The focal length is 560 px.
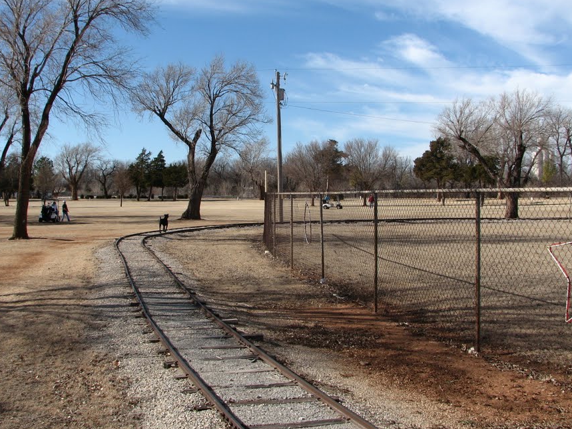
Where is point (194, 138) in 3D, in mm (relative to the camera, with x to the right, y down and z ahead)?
(-6605, -5495, 40068)

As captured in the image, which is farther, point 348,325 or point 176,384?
point 348,325

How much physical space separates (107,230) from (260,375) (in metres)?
27.7

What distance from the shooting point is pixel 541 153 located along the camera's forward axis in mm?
55368

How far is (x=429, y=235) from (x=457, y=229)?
5363mm

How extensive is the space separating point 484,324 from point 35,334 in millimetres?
6423

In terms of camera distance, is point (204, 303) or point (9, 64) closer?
point (204, 303)

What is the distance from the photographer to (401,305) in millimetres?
9752

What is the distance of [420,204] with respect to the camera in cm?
1086

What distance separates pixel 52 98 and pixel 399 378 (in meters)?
21.5

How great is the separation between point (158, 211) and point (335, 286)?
52.5 m

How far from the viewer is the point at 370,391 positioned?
5.44m

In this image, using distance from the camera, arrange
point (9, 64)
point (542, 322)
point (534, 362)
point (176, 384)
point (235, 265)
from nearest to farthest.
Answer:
point (176, 384) → point (534, 362) → point (542, 322) → point (235, 265) → point (9, 64)

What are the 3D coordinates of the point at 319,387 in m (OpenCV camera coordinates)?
(0.33, 1.67, 5.42)

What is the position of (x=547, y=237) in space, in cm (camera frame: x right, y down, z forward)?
(1051, 91, 2251)

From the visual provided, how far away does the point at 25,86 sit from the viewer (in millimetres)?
22484

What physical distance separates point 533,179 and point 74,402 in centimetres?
7806

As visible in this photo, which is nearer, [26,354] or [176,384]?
[176,384]

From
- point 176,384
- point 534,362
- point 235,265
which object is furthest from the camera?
point 235,265

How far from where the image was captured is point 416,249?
18.5 metres

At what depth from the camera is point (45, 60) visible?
73.9 ft

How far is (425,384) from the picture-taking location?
5.70 m

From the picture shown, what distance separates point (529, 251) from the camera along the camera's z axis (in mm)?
17038
